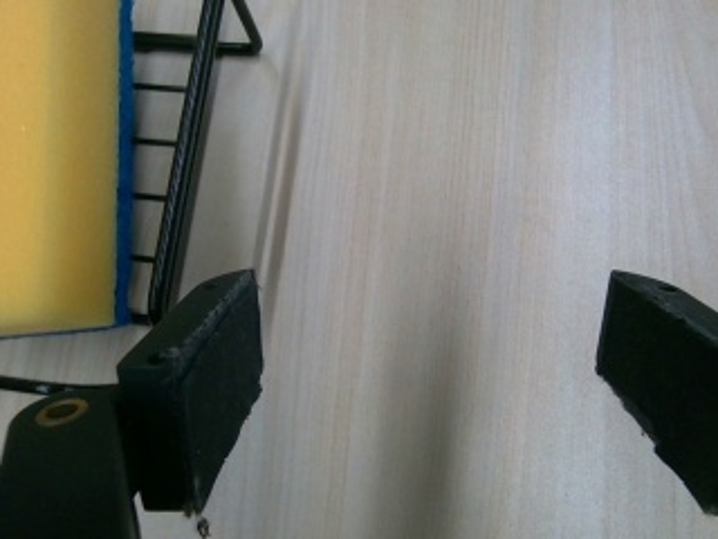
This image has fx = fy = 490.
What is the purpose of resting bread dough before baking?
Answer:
Resting allows the yeast to produce gas so that the dough rises and the gluten relaxes.
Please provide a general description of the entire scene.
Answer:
The photo shows a pale wood-grain surface with two dark gripper fingers reaching in from the lower left and right. At the upper left is a yellow sponge-like block with a blue edge, beside a black wire structure. The space between the fingers is empty.
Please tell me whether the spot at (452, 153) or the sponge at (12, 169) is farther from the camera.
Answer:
the spot at (452, 153)
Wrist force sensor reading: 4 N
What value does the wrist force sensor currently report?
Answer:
The wrist force sensor reports 4 N.
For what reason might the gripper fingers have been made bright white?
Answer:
They are black, not white.
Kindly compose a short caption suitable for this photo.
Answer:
An open robot gripper hovers over a light wooden surface near a sponge and a wire rack.
